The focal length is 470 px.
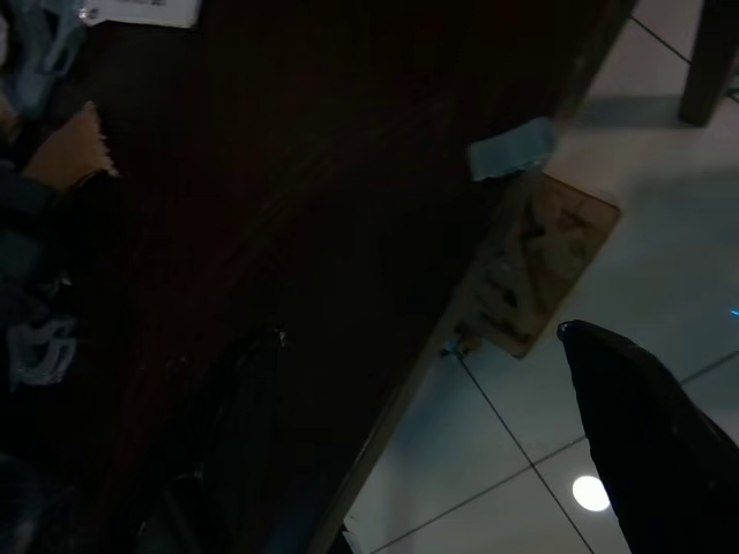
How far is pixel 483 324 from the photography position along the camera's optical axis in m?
0.86

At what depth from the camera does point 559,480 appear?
809 mm

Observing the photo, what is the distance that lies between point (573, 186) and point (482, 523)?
0.64m

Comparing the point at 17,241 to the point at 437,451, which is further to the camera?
the point at 437,451

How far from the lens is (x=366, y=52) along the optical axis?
162mm

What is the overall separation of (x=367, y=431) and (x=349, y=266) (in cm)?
5.5

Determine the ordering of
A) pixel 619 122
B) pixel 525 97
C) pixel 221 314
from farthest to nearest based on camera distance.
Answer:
pixel 619 122, pixel 221 314, pixel 525 97

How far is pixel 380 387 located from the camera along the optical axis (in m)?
0.15

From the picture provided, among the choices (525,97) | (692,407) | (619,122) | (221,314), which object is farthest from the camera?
(619,122)

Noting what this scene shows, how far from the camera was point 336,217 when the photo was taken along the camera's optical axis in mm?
165

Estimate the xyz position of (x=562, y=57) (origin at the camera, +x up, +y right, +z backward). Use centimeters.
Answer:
(5.8, 5.2, -12.7)

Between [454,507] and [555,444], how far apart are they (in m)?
0.24

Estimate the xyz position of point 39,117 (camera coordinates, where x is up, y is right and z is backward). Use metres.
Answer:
(0.100, -0.213, -0.305)

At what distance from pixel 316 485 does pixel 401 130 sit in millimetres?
122

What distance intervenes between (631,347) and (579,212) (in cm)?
78.0

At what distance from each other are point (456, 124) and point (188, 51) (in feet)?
0.48

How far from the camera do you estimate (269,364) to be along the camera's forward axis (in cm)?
9.8

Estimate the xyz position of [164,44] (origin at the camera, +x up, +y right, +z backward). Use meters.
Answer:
(0.112, -0.101, -0.232)

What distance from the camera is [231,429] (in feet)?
0.25

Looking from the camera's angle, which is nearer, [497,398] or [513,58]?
[513,58]

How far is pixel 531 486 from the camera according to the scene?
83.6cm

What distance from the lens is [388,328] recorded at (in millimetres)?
150

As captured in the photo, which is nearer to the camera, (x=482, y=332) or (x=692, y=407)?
(x=692, y=407)
